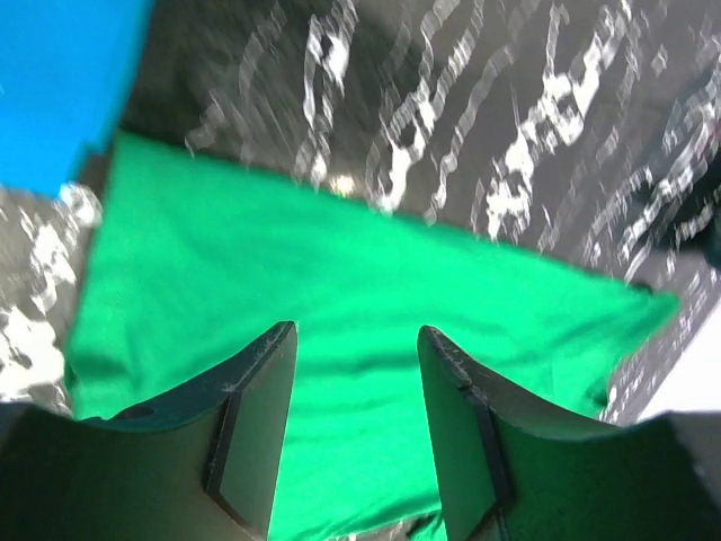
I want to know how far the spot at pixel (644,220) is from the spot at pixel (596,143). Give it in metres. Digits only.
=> 0.151
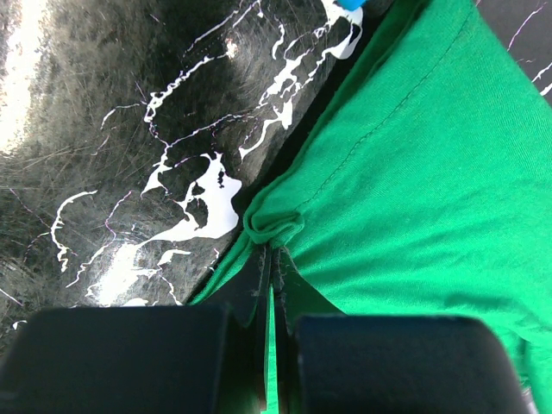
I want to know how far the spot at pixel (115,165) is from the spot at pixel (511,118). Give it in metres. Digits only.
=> 0.158
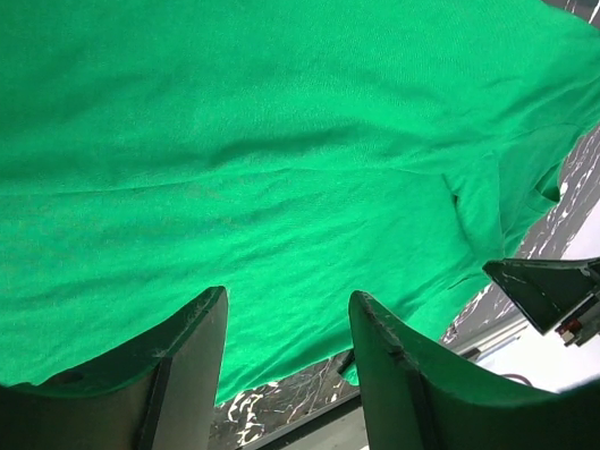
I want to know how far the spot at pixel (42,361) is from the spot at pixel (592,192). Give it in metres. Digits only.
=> 0.700
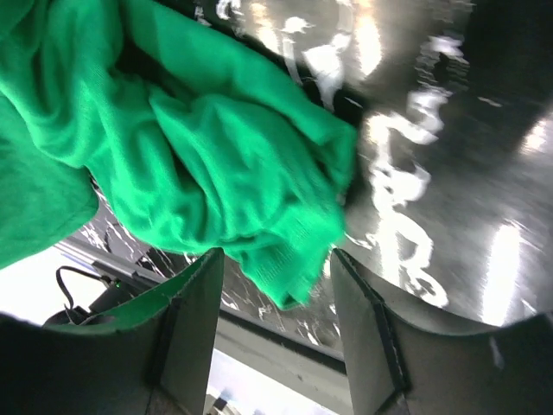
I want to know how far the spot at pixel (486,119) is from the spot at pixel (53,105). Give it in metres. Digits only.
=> 0.188
